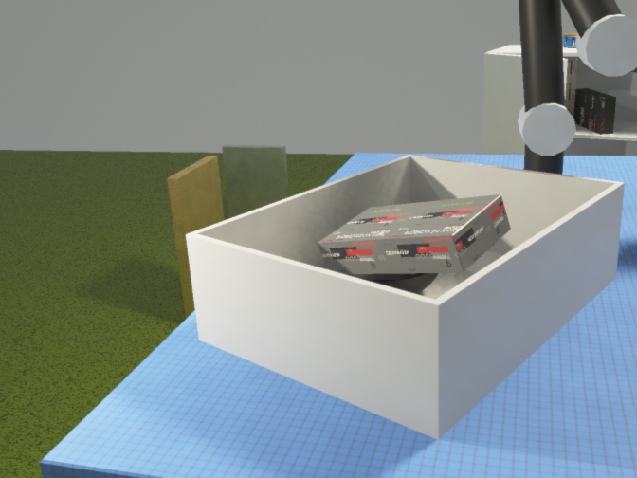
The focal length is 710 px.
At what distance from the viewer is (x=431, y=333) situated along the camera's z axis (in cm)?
54.3

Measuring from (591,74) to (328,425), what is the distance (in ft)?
5.535

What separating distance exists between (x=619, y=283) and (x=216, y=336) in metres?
0.478

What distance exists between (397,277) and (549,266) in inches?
8.97

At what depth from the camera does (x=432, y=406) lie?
1.852ft

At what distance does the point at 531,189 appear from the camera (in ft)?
2.891

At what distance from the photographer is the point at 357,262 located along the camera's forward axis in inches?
29.68

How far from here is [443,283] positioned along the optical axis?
33.81 inches

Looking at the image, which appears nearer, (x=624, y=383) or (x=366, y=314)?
(x=366, y=314)

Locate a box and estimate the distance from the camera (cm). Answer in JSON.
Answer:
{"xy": [417, 237], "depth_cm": 68.3}

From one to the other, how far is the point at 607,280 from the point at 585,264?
8.7 centimetres

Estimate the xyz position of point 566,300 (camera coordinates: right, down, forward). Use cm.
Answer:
(25.9, 6.4, 73.5)

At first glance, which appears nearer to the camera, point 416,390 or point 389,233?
point 416,390

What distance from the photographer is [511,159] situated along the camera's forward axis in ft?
4.689

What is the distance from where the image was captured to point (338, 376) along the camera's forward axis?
0.629 metres

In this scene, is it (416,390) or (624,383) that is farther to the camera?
(624,383)

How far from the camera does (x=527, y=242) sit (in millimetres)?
645

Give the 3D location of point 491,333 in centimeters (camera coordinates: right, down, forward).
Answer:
(15.0, 8.2, 61.1)
